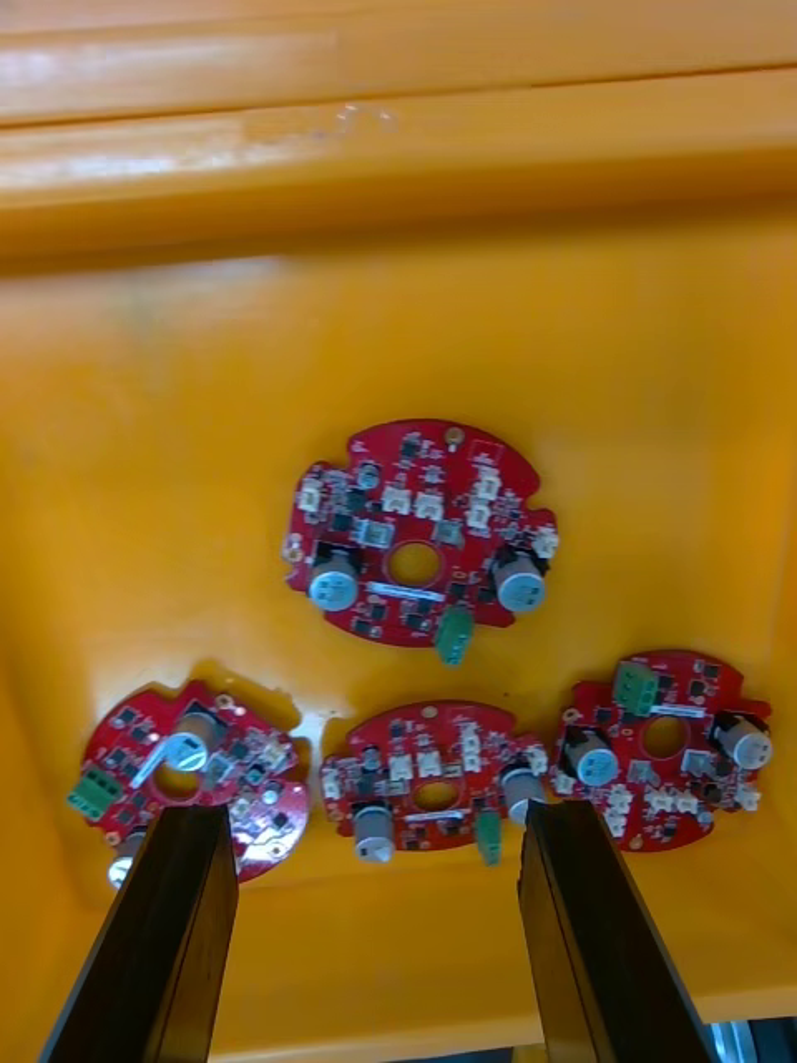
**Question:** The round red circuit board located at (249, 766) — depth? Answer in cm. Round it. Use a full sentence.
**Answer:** The round red circuit board located at (249, 766) appears at a camera distance of 25 cm.

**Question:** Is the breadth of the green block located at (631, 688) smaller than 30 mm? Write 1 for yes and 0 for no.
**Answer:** 1

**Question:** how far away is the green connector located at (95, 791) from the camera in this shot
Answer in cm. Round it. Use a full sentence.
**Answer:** The green connector located at (95, 791) appears at a camera distance of 25 cm.

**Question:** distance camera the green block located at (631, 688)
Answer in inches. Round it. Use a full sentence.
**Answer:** The range from the camera to the green block located at (631, 688) is 10 in.

